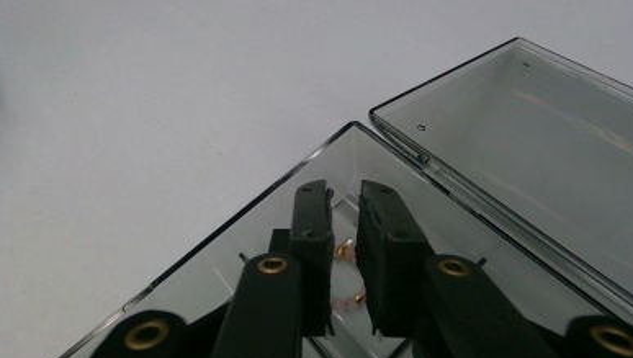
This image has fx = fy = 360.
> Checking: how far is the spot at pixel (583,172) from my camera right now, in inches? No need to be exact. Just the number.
6
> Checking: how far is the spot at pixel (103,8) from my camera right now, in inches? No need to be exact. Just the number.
11
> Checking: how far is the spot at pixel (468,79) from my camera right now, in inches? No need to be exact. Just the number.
7
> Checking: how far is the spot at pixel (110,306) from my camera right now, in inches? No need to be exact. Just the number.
6
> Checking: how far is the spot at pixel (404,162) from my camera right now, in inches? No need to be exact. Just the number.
5
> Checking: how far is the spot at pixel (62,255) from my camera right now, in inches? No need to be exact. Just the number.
7
